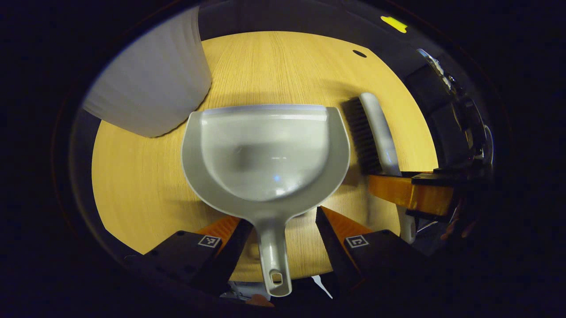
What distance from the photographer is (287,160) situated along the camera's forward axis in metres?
0.14

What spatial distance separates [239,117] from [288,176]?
0.290 feet

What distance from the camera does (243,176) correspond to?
140 mm

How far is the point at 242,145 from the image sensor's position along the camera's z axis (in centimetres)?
14.2

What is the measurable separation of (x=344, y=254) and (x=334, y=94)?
0.20 m

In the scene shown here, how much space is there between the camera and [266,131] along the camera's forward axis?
144 millimetres

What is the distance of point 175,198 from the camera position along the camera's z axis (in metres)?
0.14

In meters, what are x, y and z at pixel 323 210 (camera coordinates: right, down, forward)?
(0.038, 0.051, 0.121)

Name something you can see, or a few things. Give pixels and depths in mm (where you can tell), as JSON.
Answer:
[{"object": "grey plastic dustpan", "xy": [265, 154], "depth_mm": 144}, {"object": "light wooden desktop", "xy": [141, 176]}]

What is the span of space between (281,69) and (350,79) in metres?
0.11

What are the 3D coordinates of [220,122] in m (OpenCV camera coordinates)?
(-0.068, -0.049, 0.138)

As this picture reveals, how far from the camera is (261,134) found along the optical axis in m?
0.14

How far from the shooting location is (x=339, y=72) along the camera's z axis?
170 mm

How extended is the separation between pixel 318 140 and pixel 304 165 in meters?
0.03

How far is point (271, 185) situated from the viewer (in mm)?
141
